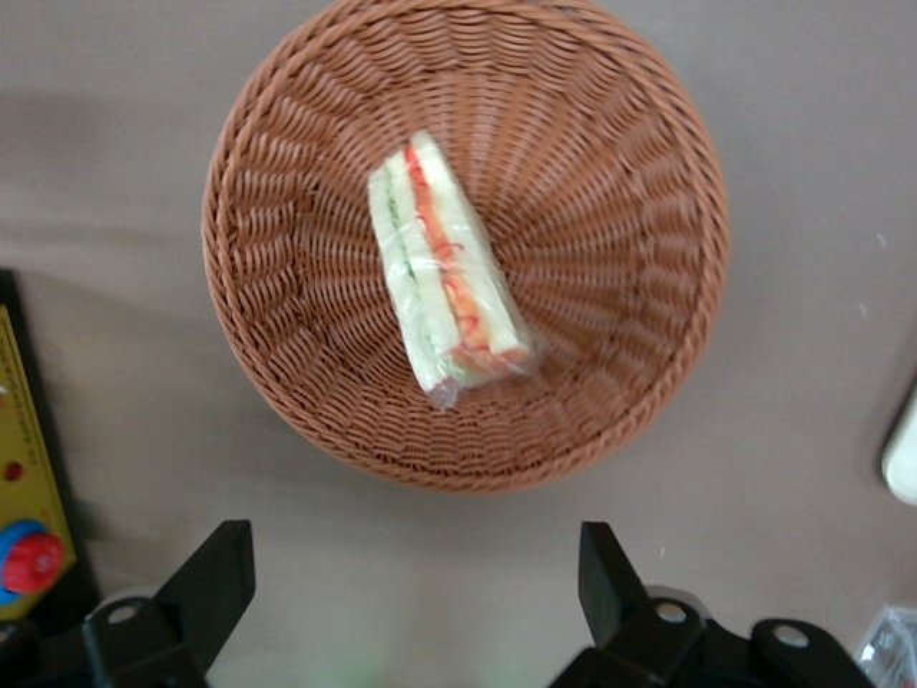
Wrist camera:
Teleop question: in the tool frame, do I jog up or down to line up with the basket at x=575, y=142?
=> up
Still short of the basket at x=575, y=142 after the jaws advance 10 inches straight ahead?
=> no
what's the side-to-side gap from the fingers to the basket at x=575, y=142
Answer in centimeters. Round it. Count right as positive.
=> 8
